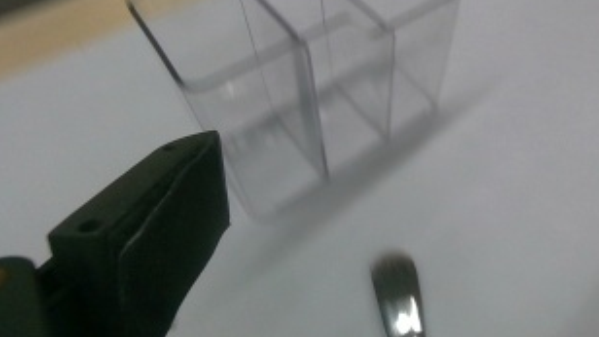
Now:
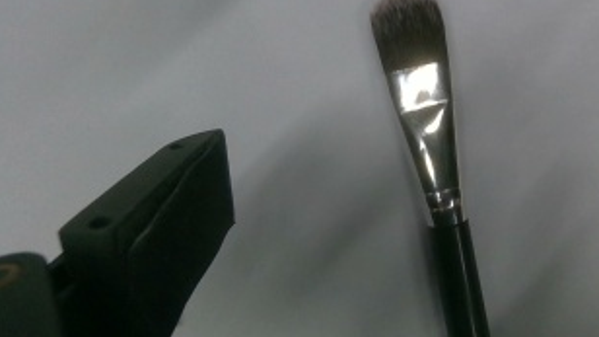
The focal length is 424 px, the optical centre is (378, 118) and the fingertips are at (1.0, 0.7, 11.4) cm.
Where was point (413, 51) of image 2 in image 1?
[398, 289]
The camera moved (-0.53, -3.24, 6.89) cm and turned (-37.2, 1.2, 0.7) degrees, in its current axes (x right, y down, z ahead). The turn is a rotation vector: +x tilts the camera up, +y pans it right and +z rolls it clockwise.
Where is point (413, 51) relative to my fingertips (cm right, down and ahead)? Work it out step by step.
In image 1: (398, 289)
Lens distortion: small
Without the rotation = (398, 289) rotated by (37.2, -1.2, -0.7) degrees = (388, 2)
Shift in y = 2 − 51 = -49 px
Pixels from centre = 2 − 118 = -116 px
Depth = (focal length × move down − pixels from centre × move ahead) ÷ shift = (424 × (-3.24) − (-116) × 6.89) ÷ (-49) = (-1373.76 − (-799.24)) ÷ (-49) = -574.52 ÷ (-49) = 11.7 cm
Right of the camera = (x − centre x) × depth ÷ focal length = (413 − 378) × 11.7 ÷ 424 = 1.0 cm
Down from the camera = (y − centre y) × depth ÷ focal length = (51 − 118) × 11.7 ÷ 424 = -1.8 cm
From the fingertips = (right, down, depth) − fingertips = (1.0, -1.8, 11.7) − (1.0, 0.7, 11.4) = (0.0, -2.5, 0.3) cm
Between the fingers? no
